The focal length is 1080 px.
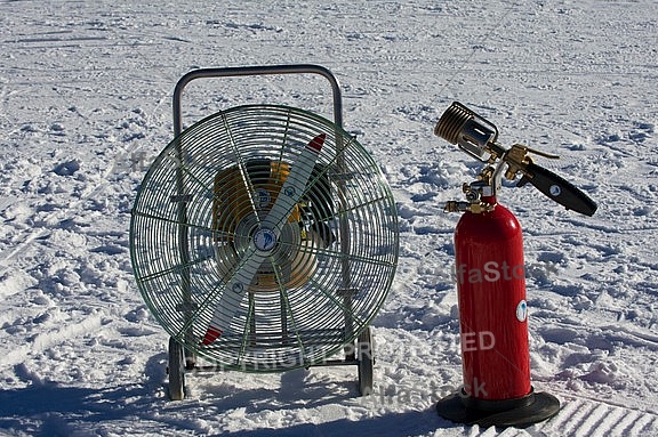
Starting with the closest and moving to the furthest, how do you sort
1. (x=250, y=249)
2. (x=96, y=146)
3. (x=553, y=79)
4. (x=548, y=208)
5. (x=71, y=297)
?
(x=250, y=249) < (x=71, y=297) < (x=548, y=208) < (x=96, y=146) < (x=553, y=79)

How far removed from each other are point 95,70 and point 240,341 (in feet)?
21.3

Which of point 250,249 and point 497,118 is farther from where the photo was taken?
point 497,118

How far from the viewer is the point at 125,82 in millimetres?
9358

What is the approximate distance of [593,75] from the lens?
30.3ft

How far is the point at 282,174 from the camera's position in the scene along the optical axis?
3807 millimetres

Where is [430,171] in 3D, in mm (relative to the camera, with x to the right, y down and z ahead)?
(638, -295, 6790)

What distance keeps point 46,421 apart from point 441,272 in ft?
7.23

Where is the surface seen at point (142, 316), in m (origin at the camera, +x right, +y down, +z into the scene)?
(-0.84, 0.44, 4.87)

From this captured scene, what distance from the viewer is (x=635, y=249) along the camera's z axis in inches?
218

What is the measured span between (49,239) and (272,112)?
260cm

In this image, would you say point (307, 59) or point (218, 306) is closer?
point (218, 306)

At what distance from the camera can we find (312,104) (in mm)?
8445

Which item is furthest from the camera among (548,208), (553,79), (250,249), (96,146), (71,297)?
(553,79)

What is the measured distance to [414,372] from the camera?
4.20m

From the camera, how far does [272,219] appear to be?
3718 mm

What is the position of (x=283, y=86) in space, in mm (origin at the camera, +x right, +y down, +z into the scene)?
(-376, -1104, 8969)

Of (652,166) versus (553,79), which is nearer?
(652,166)

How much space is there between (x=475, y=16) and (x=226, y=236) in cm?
828

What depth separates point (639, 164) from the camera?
6.95 meters

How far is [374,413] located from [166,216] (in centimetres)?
106

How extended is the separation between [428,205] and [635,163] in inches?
62.2

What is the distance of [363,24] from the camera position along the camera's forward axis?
1130cm
